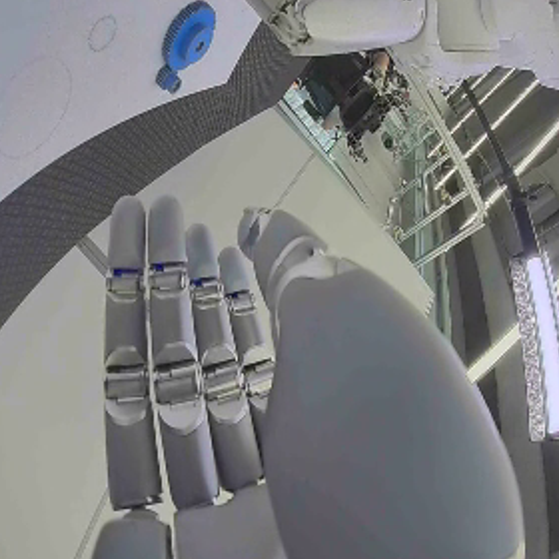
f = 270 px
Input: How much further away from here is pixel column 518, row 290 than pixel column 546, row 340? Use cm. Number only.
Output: 7.3
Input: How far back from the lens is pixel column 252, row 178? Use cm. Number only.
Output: 100.9
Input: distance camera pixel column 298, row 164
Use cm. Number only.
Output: 107.9
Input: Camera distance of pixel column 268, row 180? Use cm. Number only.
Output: 102.9
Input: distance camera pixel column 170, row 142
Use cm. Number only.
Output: 38.7
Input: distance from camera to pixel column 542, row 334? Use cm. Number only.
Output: 40.7
